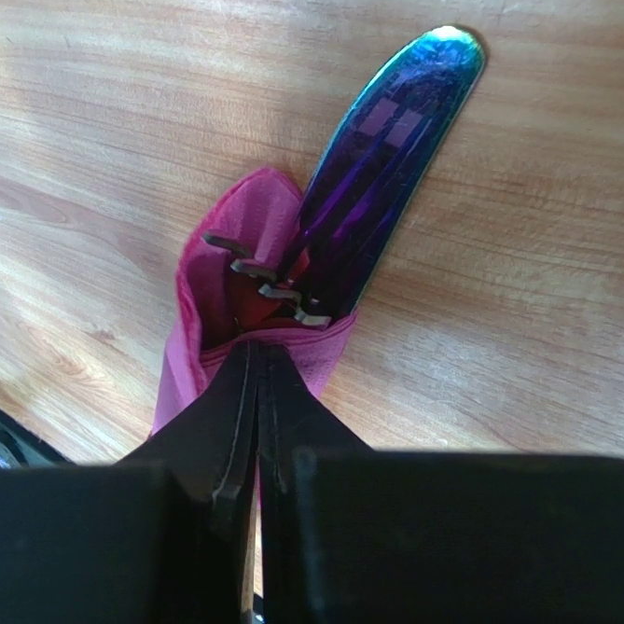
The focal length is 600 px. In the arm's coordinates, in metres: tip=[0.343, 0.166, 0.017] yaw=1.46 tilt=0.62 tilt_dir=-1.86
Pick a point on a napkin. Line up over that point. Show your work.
Napkin: at (197, 310)
Going straight down, the gripper lands at: (279, 331)
Gap right in the image ≈ -0.012 m
Gap up in the image ≈ 0.015 m
Image right, in the arm's axes = (cos(yaw), sin(yaw)) = (cos(1.46), sin(1.46)) = (0.111, 0.994)
Image up, in the arm's axes = (-sin(yaw), cos(yaw)) = (-0.994, 0.111)
Move = gap right × image right + gap up × image up = -0.012 × (0.111, 0.994) + 0.015 × (-0.994, 0.111) = (-0.016, -0.010) m
New position = tip + move = (0.343, 0.166) + (-0.016, -0.010) = (0.327, 0.156) m
Distance to move = √((-0.016)² + (-0.010)²) = 0.019 m
Lined up already (within 0.02 m)? 0.019 < 0.02, so yes
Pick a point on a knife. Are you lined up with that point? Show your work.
Knife: at (393, 128)
Going straight down, the gripper lands at: (279, 331)
Gap right in the image ≈ 0.025 m
Gap up in the image ≈ 0.068 m
Image right, in the arm's axes = (cos(yaw), sin(yaw)) = (cos(1.46), sin(1.46)) = (0.111, 0.994)
Image up, in the arm's axes = (-sin(yaw), cos(yaw)) = (-0.994, 0.111)
Move = gap right × image right + gap up × image up = 0.025 × (0.111, 0.994) + 0.068 × (-0.994, 0.111) = (-0.065, 0.032) m
New position = tip + move = (0.343, 0.166) + (-0.065, 0.032) = (0.278, 0.198) m
Distance to move = √((-0.065)² + 0.032²) = 0.072 m
Lined up (within 0.02 m)? 0.072 ≥ 0.02, so no
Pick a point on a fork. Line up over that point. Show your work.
Fork: at (279, 294)
Going straight down, the gripper lands at: (279, 331)
Gap right in the image ≈ 0.006 m
Gap up in the image ≈ 0.024 m
Image right, in the arm's axes = (cos(yaw), sin(yaw)) = (cos(1.46), sin(1.46)) = (0.111, 0.994)
Image up, in the arm's axes = (-sin(yaw), cos(yaw)) = (-0.994, 0.111)
Move = gap right × image right + gap up × image up = 0.006 × (0.111, 0.994) + 0.024 × (-0.994, 0.111) = (-0.023, 0.009) m
New position = tip + move = (0.343, 0.166) + (-0.023, 0.009) = (0.320, 0.175) m
Distance to move = √((-0.023)² + 0.009²) = 0.025 m
Lined up already (within 0.02 m)? 0.025 ≥ 0.02, so no
